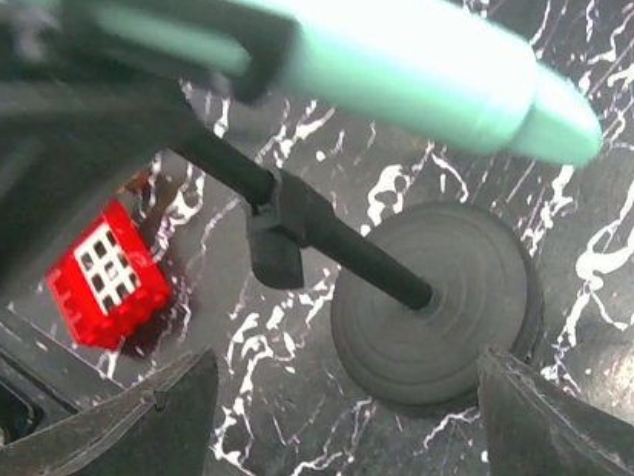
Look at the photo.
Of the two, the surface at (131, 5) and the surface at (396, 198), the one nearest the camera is the surface at (131, 5).
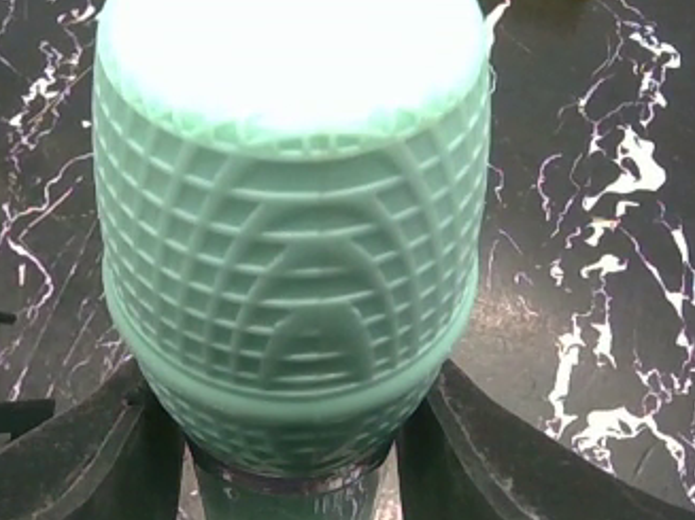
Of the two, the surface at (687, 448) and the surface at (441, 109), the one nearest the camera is the surface at (441, 109).
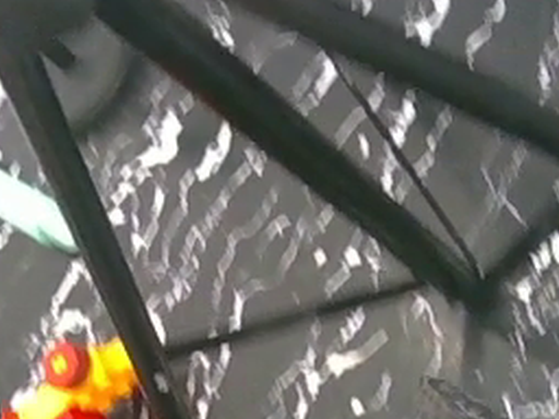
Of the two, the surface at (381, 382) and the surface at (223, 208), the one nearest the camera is the surface at (381, 382).
